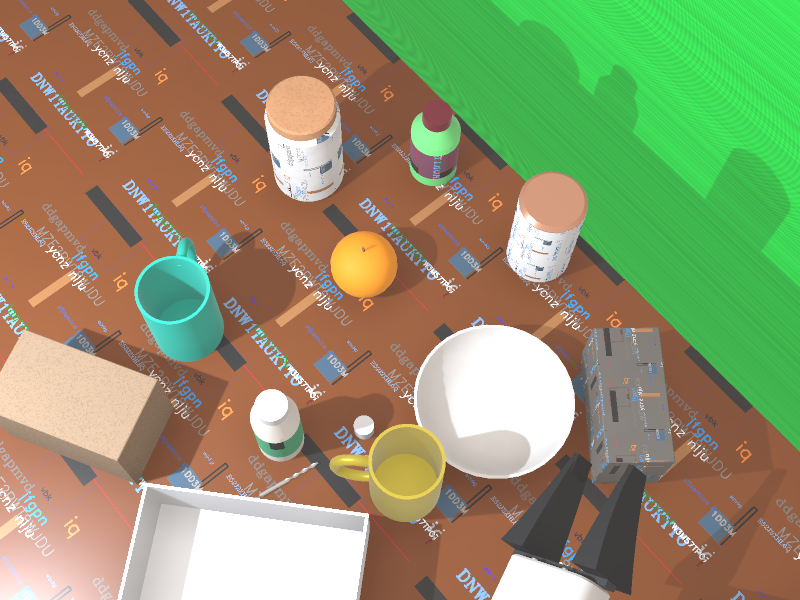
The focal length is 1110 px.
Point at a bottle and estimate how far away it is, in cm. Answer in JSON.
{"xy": [434, 144], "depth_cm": 112.4}
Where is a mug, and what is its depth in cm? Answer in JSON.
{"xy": [399, 471], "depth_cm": 106.5}
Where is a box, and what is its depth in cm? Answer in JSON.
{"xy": [626, 404], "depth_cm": 101.9}
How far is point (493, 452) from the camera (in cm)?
107.3
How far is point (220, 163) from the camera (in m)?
1.202
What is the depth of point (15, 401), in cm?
100.2
